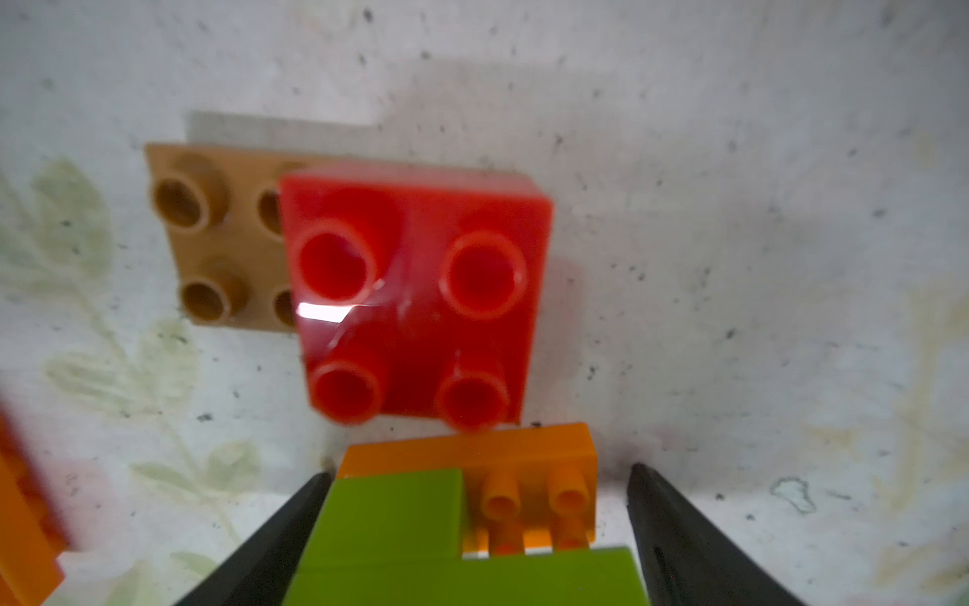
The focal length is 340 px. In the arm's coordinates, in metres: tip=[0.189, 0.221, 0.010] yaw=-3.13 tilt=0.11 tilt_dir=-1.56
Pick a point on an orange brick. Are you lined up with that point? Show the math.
Orange brick: pixel (523, 450)
Where the gripper would land: (482, 490)
Gap right in the image: about 0.009 m
Gap up in the image: about 0.021 m
Image right, in the arm's axes = (cos(yaw), sin(yaw)) = (cos(-3.13), sin(-3.13)) = (-1.000, -0.012)
Image up, in the arm's axes = (-sin(yaw), cos(yaw)) = (0.012, -1.000)
Move = gap right * image right + gap up * image up = 0.009 * (-1.000, -0.012) + 0.021 * (0.012, -1.000) = (-0.009, -0.021) m
Goal = tip + move = (0.189, 0.221) + (-0.009, -0.021) = (0.180, 0.200) m
Length of the move = sqrt((-0.009)^2 + (-0.021)^2) = 0.023 m
Lined up (within 0.02 m)? 0.023 >= 0.02, so no
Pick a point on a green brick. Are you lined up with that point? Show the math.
Green brick: pixel (388, 515)
Where the gripper would land: (482, 490)
Gap right in the image: about -0.020 m
Gap up in the image: about 0.017 m, ignoring height (the point only appears below the landing spot because of the viewpoint)
Image right, in the arm's axes = (cos(yaw), sin(yaw)) = (cos(-3.13), sin(-3.13)) = (-1.000, -0.012)
Image up, in the arm's axes = (-sin(yaw), cos(yaw)) = (0.012, -1.000)
Move = gap right * image right + gap up * image up = -0.020 * (-1.000, -0.012) + 0.017 * (0.012, -1.000) = (0.020, -0.017) m
Goal = tip + move = (0.189, 0.221) + (0.020, -0.017) = (0.209, 0.204) m
Length of the move = sqrt(0.020^2 + (-0.017)^2) = 0.026 m
Lined up (within 0.02 m)? 0.026 >= 0.02, so no
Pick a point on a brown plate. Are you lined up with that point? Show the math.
Brown plate: pixel (209, 236)
Where the gripper would land: (482, 490)
Gap right in the image: about -0.048 m
Gap up in the image: about 0.070 m
Image right, in the arm's axes = (cos(yaw), sin(yaw)) = (cos(-3.13), sin(-3.13)) = (-1.000, -0.012)
Image up, in the arm's axes = (-sin(yaw), cos(yaw)) = (0.012, -1.000)
Move = gap right * image right + gap up * image up = -0.048 * (-1.000, -0.012) + 0.070 * (0.012, -1.000) = (0.049, -0.069) m
Goal = tip + move = (0.189, 0.221) + (0.049, -0.069) = (0.238, 0.152) m
Length of the move = sqrt(0.049^2 + (-0.069)^2) = 0.085 m
Lined up (within 0.02 m)? 0.085 >= 0.02, so no
